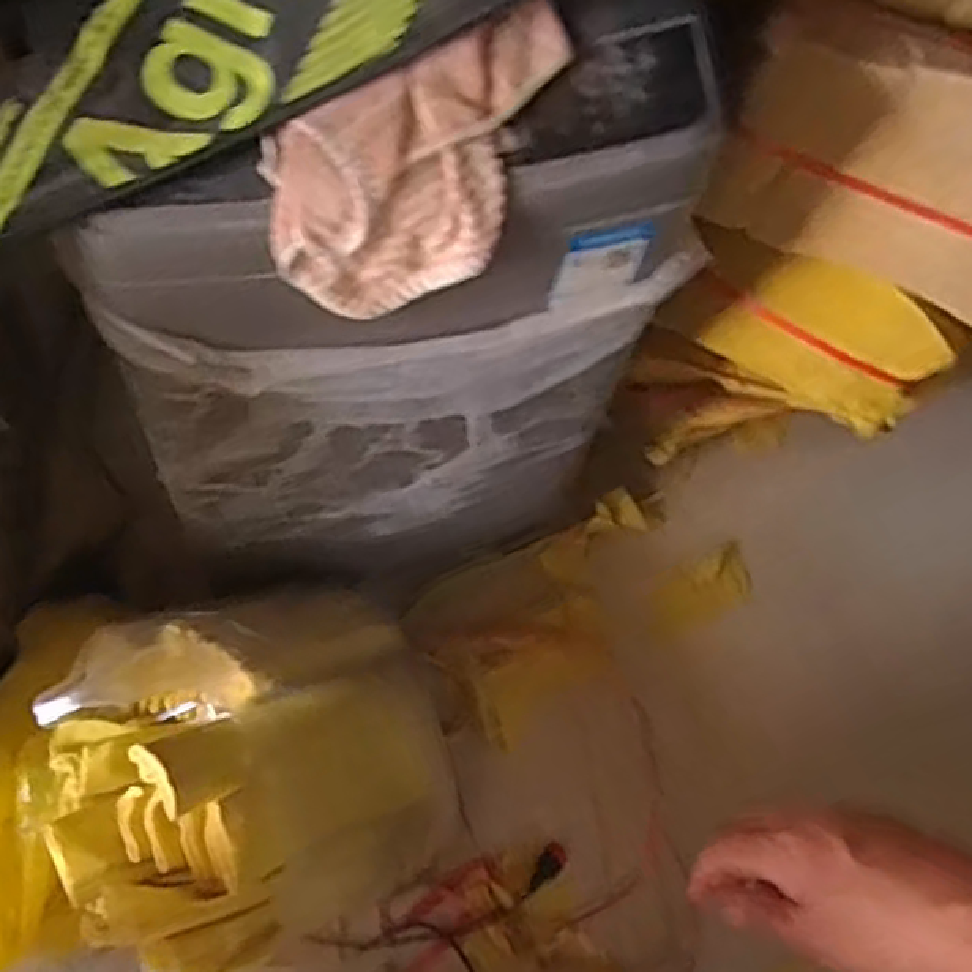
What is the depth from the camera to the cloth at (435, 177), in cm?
70.9
